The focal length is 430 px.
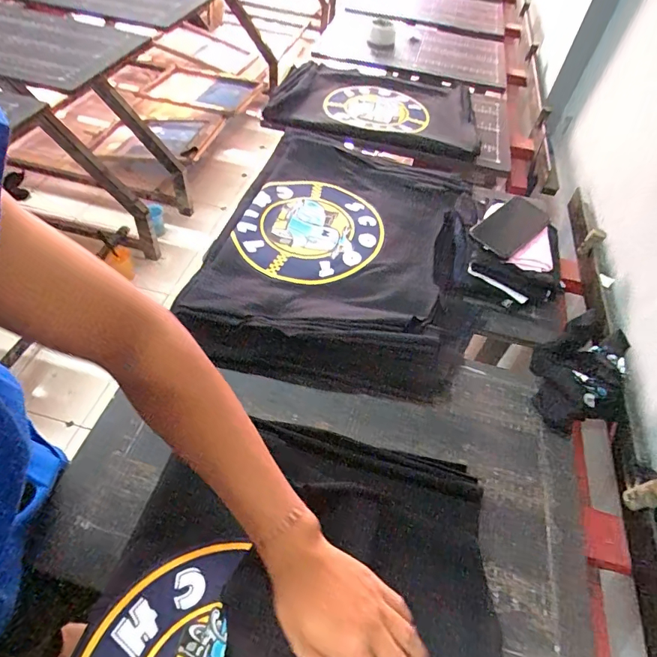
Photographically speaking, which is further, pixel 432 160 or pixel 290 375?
pixel 432 160

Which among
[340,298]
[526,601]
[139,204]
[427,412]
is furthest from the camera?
[139,204]

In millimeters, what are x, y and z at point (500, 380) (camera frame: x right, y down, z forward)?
(252, 76, 635)

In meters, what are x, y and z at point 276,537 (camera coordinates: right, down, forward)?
(-0.044, 0.176, 0.365)

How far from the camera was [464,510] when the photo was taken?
50.2cm

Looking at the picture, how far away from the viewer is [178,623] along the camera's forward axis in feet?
1.367

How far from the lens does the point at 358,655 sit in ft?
1.140

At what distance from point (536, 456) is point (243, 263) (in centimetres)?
50.9

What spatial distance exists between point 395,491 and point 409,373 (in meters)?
0.159

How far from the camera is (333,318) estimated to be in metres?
0.625

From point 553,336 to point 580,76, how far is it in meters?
0.775

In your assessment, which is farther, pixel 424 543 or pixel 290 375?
pixel 290 375

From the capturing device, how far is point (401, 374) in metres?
0.592

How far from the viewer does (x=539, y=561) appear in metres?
0.482

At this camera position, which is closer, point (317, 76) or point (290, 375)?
point (290, 375)

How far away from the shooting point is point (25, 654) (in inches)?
15.99

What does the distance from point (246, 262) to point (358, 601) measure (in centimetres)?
50.5

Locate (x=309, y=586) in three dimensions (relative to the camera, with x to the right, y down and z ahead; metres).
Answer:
(-0.016, 0.213, 0.359)

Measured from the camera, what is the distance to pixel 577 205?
0.892 metres

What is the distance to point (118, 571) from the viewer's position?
1.519ft

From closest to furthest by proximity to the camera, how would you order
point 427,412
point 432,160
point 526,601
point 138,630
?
1. point 138,630
2. point 526,601
3. point 427,412
4. point 432,160

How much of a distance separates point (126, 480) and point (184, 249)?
1766 millimetres

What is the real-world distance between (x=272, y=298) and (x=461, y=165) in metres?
0.669
